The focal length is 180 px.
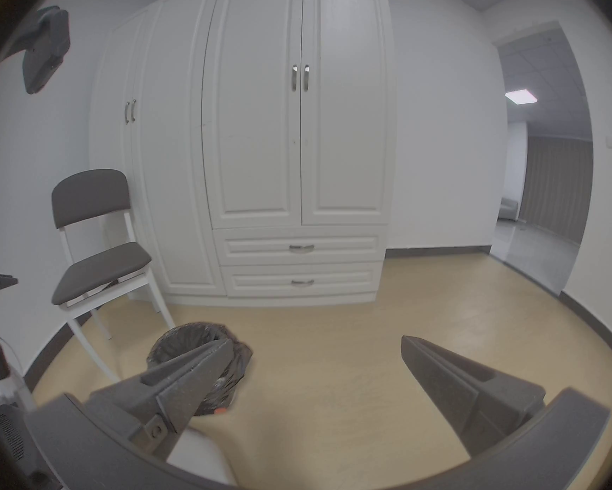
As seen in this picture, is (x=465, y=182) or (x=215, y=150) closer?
(x=215, y=150)

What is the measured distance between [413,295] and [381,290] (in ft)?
0.675

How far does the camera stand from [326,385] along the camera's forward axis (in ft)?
1.752

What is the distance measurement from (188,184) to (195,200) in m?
0.077

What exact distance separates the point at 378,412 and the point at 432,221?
1.478 metres

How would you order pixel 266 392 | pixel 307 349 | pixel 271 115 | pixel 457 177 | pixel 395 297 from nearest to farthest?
pixel 266 392 → pixel 271 115 → pixel 307 349 → pixel 395 297 → pixel 457 177

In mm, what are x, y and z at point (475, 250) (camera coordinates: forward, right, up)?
(1554, 1873, -54)

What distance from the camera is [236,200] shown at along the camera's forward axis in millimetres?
726

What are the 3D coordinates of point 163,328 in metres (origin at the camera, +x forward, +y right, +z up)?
(0.742, -0.739, -0.421)

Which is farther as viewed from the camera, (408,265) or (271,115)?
(408,265)

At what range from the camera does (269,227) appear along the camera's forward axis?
0.773 m

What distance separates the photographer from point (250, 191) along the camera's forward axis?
0.716 meters

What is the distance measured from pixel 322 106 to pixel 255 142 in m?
0.295

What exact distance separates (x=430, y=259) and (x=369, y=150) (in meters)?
1.280

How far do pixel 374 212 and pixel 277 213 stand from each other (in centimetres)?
41.8

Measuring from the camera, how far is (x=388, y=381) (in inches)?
20.46

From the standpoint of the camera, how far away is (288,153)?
669 mm

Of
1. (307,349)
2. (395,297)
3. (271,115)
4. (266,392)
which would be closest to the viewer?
(266,392)

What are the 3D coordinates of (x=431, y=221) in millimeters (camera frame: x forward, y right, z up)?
(1366, 1073, 206)

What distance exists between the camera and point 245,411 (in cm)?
43.9

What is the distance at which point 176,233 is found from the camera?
2.503 feet

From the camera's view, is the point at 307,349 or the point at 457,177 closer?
the point at 307,349

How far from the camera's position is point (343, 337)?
0.744m
